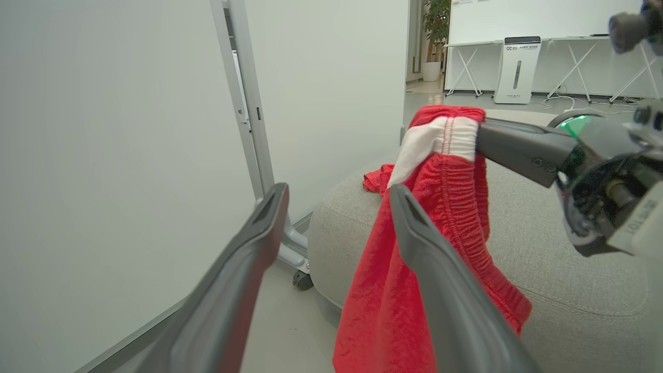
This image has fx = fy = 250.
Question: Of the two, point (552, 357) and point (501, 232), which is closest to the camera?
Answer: Point (552, 357).

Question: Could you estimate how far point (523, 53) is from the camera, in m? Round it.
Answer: 2.67 m.

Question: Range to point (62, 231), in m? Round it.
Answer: 0.43 m.

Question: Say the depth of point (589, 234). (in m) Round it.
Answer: 0.11 m.

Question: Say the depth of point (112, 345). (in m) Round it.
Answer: 0.52 m.

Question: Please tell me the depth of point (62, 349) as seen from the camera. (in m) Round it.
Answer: 0.45 m.

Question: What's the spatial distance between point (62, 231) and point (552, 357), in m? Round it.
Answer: 0.77 m.

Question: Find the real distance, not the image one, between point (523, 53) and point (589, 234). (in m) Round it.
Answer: 3.51 m.

